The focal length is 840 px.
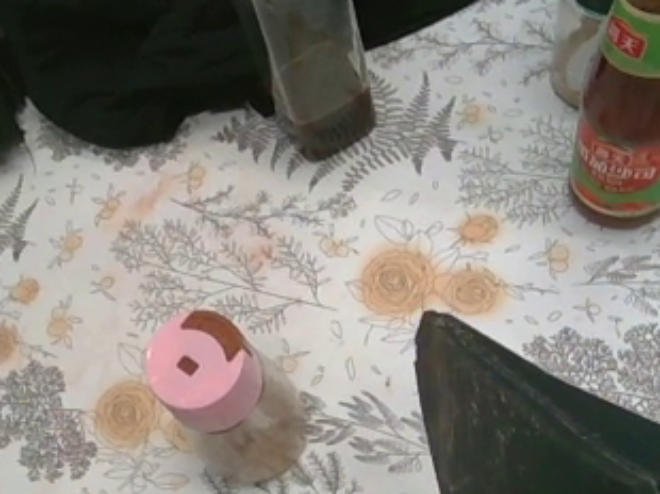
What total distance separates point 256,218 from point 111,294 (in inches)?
4.04

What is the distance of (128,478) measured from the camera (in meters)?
0.456

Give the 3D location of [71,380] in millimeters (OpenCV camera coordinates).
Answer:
(-155, 80, 489)

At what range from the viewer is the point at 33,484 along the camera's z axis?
463mm

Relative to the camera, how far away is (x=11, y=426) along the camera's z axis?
1.578 feet

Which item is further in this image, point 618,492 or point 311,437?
point 311,437

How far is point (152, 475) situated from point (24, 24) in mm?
334

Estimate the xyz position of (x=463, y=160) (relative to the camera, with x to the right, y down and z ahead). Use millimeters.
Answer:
(78, -52, 517)

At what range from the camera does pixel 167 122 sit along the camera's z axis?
0.551 metres

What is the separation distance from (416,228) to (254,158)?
117 mm

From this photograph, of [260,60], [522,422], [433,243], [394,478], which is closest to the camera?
[522,422]

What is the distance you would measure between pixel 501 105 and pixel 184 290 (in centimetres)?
22.5

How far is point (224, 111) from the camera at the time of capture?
56.6 cm

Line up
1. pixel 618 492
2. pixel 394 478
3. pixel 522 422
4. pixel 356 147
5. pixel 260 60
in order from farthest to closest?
pixel 356 147 > pixel 260 60 > pixel 394 478 > pixel 522 422 > pixel 618 492

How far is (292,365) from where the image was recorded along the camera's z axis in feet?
1.551

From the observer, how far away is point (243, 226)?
1.709ft

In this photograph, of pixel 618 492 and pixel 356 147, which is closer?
pixel 618 492

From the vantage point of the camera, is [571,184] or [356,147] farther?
[356,147]

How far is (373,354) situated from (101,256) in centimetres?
18.8

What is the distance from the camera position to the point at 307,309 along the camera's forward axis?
48.7 cm

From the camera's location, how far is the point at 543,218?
491mm

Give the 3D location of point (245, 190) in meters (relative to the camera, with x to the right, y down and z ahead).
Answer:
(-0.054, -0.036, 0.533)

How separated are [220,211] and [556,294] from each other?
0.204m
